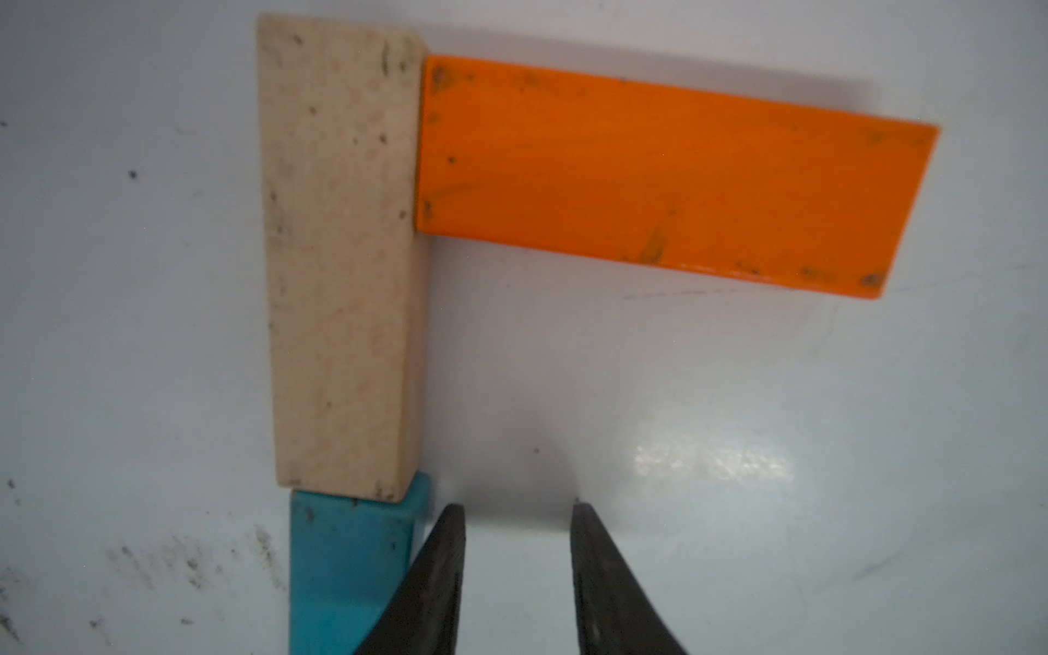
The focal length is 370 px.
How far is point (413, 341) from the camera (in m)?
0.079
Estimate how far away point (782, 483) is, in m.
0.093
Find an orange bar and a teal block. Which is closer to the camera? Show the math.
Orange bar: pixel (669, 176), depth ≈ 6.6 cm
Teal block: pixel (345, 572), depth ≈ 8.8 cm
Compare the depths: 6.6 < 8.8
Answer: orange bar
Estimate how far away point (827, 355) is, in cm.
8.5
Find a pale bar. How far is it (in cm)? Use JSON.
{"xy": [340, 255], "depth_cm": 7.1}
